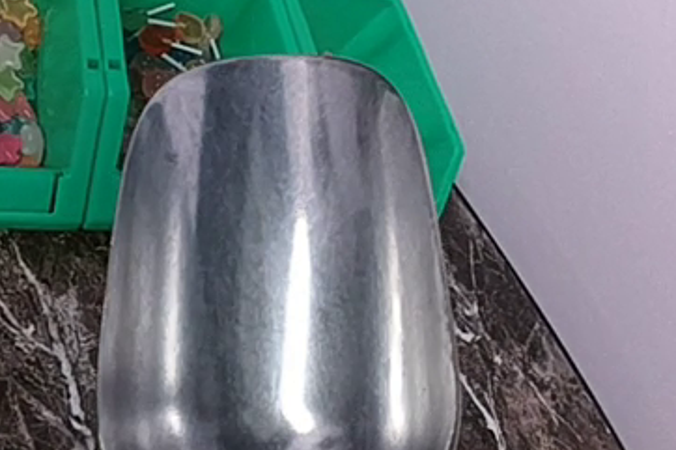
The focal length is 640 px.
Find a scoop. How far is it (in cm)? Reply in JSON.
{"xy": [279, 333], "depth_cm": 8.8}
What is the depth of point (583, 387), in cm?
52.1
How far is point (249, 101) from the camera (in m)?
0.10
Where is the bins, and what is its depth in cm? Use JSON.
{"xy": [88, 71], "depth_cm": 26.9}
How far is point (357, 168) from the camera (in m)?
0.10
